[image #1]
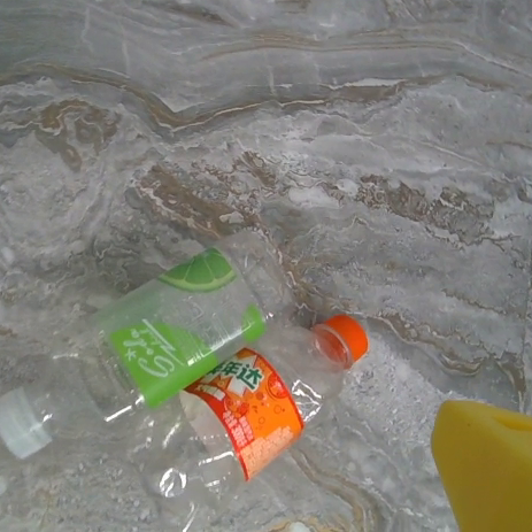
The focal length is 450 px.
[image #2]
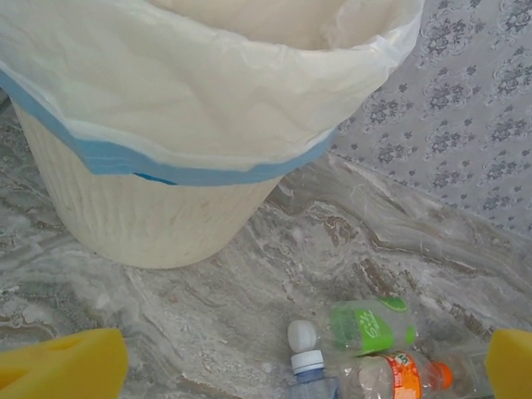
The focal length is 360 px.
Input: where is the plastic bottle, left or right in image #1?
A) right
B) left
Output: B
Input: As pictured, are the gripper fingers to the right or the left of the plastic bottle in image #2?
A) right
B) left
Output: B
